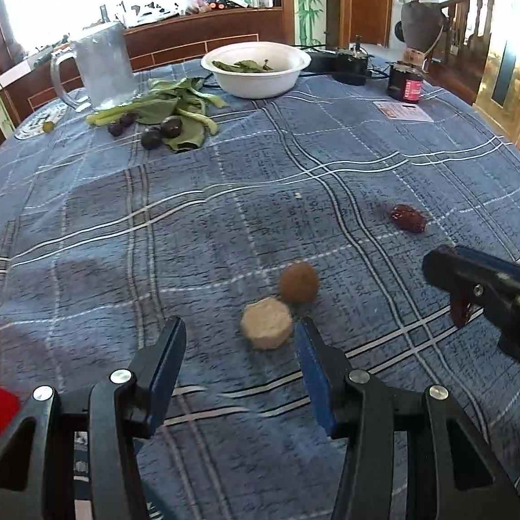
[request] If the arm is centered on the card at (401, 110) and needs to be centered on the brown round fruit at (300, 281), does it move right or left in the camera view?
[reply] Left.
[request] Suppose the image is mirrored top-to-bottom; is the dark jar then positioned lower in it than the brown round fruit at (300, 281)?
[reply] Yes.
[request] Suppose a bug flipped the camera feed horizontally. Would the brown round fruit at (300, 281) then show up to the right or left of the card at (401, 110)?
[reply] Right.
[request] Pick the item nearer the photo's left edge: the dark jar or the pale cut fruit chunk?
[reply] The pale cut fruit chunk.
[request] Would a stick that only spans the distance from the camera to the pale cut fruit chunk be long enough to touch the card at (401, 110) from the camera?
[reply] No.
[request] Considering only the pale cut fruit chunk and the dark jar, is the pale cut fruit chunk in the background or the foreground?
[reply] The foreground.
